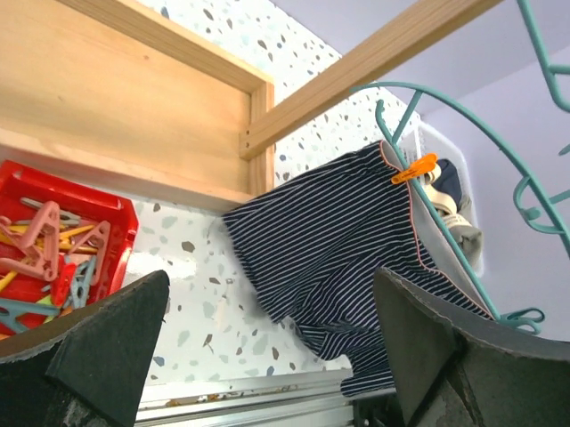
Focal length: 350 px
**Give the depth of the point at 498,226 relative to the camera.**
approximately 0.850 metres

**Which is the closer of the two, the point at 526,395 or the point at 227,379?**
the point at 526,395

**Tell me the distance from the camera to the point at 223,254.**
approximately 0.493 metres

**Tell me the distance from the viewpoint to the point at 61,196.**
approximately 0.341 metres

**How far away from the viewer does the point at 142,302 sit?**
approximately 0.119 metres

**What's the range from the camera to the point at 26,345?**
approximately 0.074 metres

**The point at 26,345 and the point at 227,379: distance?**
approximately 0.423 metres

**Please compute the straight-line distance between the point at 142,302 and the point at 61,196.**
approximately 0.288 metres

